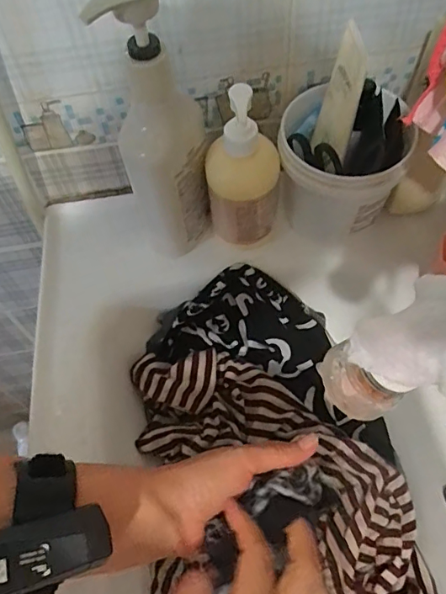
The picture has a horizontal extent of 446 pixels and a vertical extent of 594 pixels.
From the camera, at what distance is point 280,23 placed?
0.429 metres

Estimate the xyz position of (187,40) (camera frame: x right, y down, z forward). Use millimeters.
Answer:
(-33, -233, 431)

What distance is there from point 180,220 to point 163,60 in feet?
0.527

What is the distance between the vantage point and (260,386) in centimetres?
52.7

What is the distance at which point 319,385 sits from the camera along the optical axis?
56.4cm

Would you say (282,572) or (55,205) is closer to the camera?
(282,572)

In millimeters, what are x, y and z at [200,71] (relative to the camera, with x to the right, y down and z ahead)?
(-22, -219, 458)

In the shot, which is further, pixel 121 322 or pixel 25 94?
pixel 121 322

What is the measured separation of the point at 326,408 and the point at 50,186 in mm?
422

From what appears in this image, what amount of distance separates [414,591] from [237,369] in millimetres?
273

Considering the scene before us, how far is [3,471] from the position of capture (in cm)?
29.9

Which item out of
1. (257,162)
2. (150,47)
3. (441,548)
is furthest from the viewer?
(441,548)

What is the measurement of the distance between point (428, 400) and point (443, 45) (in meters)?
0.295

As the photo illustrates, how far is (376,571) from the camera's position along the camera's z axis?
44.5cm

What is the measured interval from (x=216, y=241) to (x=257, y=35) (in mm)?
210

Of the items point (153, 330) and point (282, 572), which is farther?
point (153, 330)

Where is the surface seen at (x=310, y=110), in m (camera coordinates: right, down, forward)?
(0.088, -0.187, 0.474)

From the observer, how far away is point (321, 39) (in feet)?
1.459

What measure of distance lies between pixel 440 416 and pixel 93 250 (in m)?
0.403

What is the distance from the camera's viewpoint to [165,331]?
551 mm

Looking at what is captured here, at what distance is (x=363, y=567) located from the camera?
1.469ft

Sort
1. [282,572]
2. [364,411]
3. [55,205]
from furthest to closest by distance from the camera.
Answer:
[55,205] > [282,572] > [364,411]

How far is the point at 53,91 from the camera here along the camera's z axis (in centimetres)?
46.3
